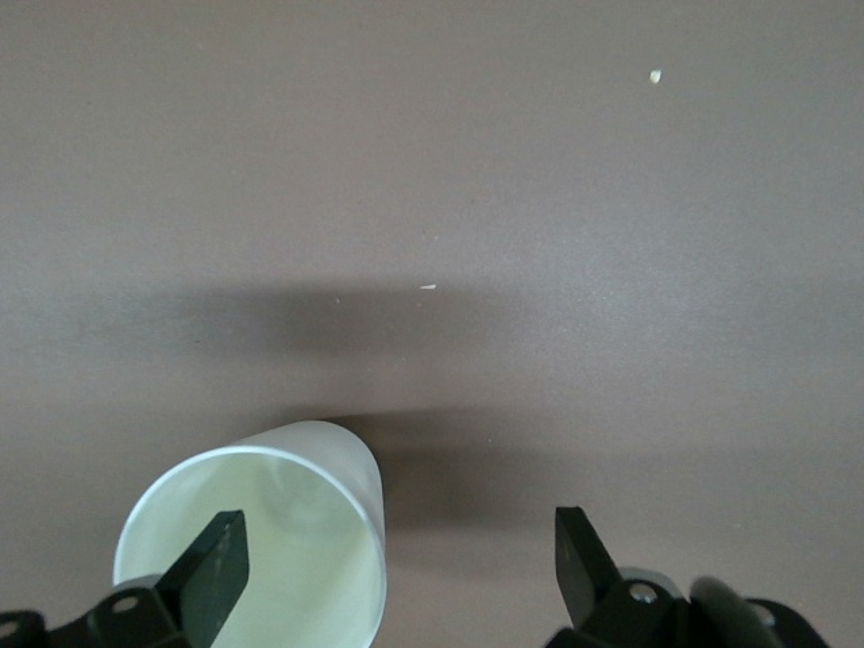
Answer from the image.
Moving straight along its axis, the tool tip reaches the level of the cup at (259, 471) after 6 centimeters.
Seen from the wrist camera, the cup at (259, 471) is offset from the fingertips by 6 centimeters left.
